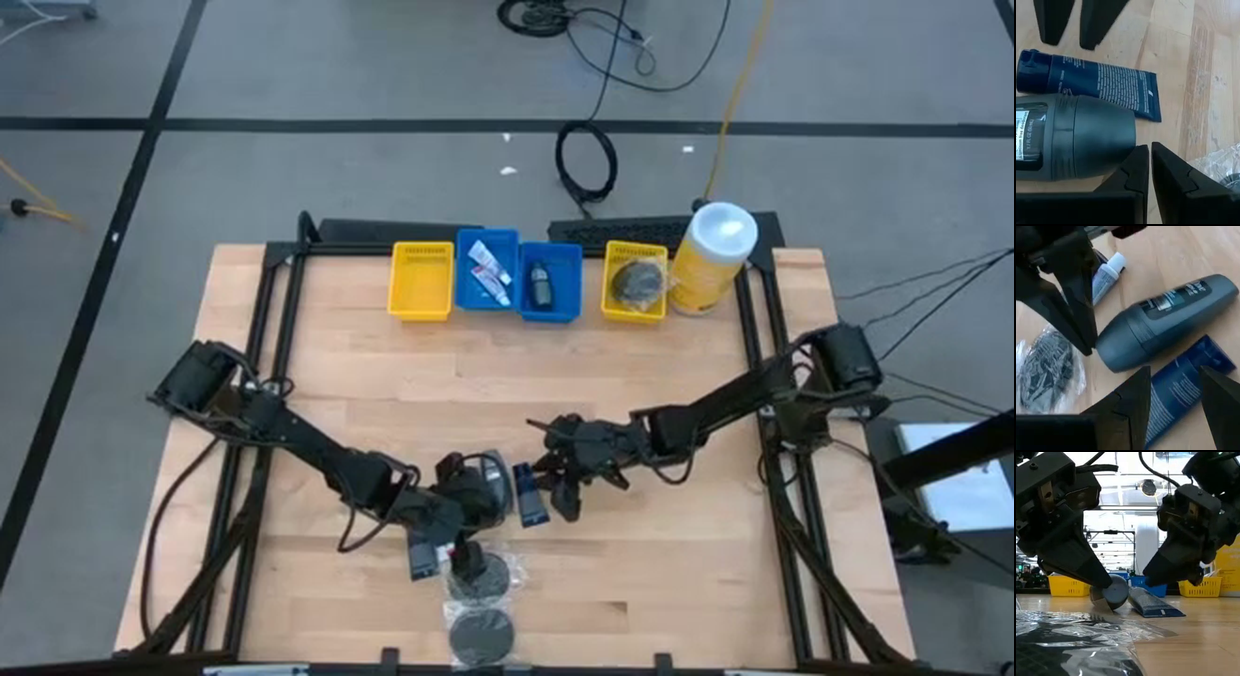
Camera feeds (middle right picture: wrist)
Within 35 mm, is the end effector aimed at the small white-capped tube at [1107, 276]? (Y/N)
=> N.
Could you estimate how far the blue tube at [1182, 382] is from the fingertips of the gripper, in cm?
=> 1.7
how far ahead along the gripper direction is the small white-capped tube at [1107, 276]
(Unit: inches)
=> 5.6
